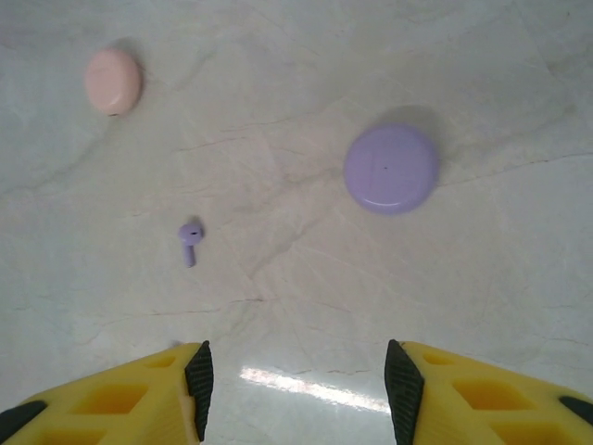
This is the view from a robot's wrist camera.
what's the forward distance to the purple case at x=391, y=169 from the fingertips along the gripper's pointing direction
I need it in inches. 4.5 in
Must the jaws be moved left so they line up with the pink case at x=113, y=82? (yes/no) yes
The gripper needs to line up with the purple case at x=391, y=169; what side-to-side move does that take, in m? right: 0.049 m
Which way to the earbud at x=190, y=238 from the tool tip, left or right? left
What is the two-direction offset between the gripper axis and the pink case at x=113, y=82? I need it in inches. left: 5.4 in; up: 1.9 in
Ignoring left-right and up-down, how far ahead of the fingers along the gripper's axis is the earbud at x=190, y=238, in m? 0.160 m
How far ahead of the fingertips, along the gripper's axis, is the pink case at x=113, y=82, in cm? 22.1 cm
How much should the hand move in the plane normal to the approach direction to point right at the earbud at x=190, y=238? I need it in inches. left: 2.9 in; down: 2.0 in
